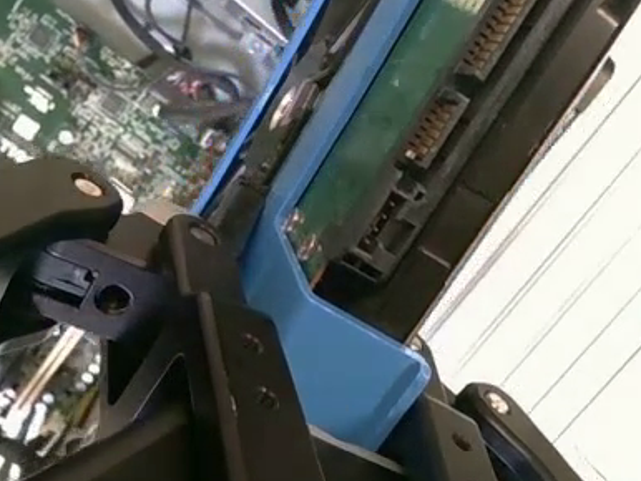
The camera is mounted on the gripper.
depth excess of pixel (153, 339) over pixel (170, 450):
32 mm
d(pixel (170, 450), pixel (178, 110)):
385 mm
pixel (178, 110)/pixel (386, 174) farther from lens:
pixel (178, 110)
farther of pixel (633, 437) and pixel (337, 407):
pixel (633, 437)
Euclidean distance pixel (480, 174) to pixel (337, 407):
47 mm
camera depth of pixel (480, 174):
116 mm
